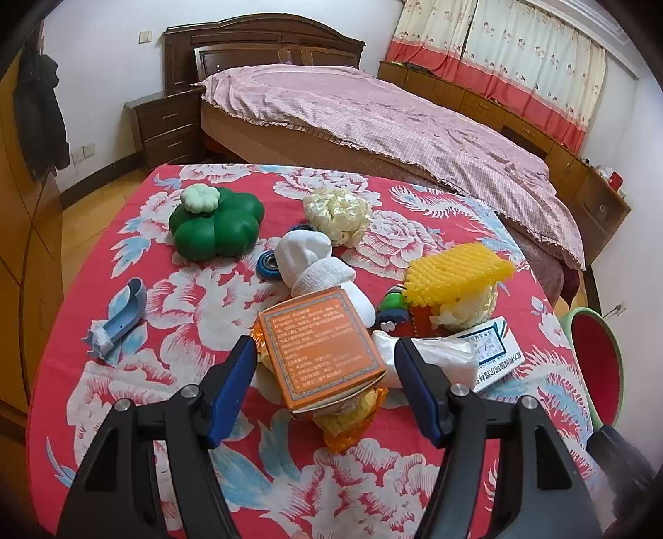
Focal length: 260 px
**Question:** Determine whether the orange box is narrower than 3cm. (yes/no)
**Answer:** no

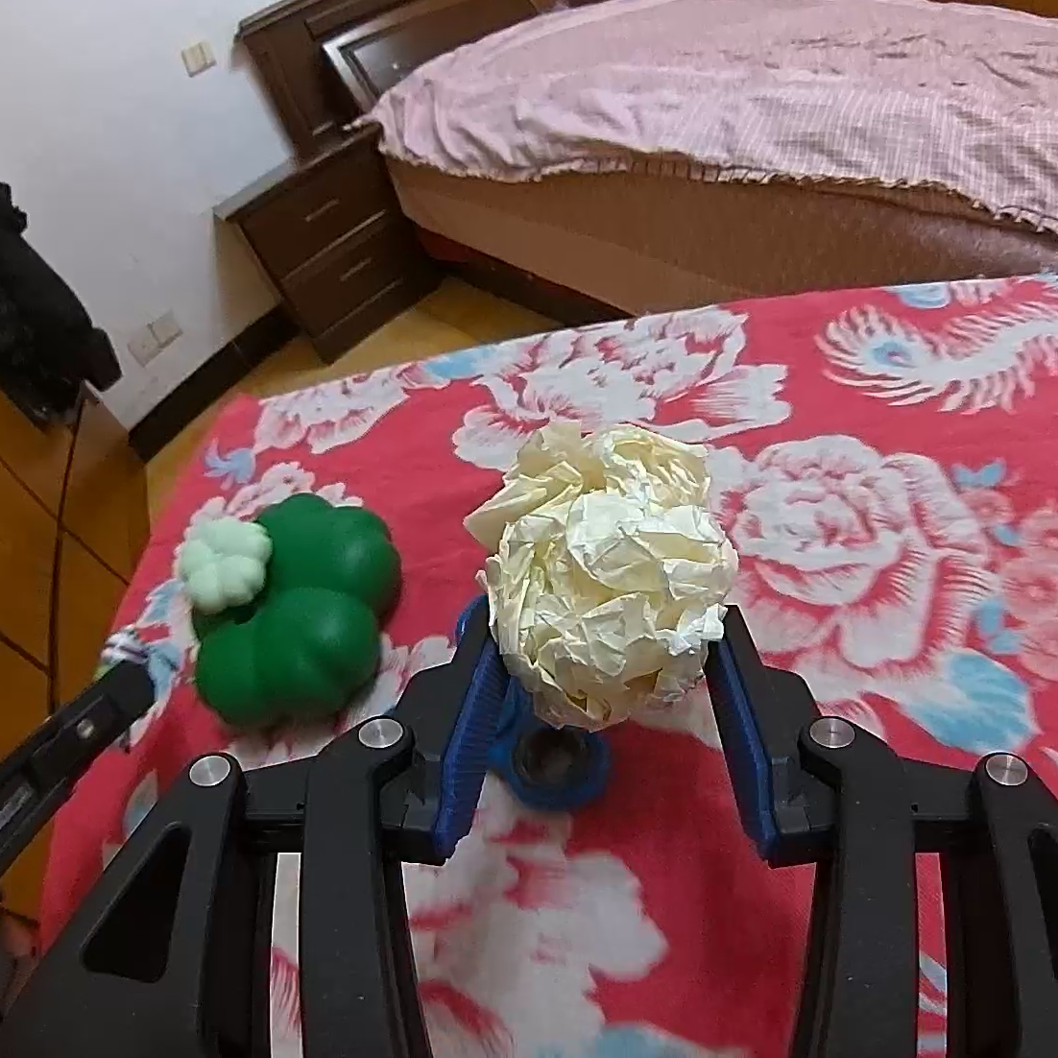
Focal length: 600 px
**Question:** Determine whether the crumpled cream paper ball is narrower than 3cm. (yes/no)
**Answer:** no

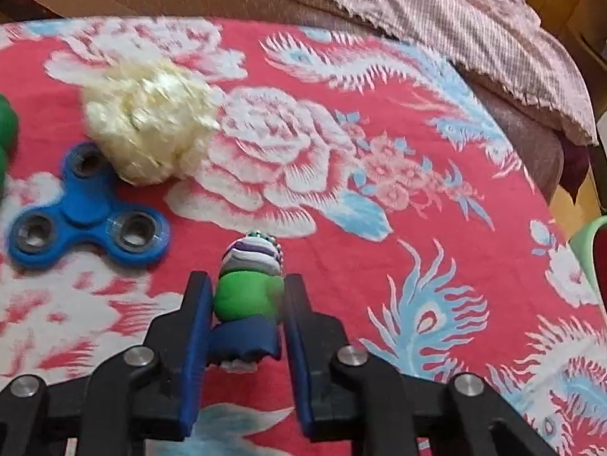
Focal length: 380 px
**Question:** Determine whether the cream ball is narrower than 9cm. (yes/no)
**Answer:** yes

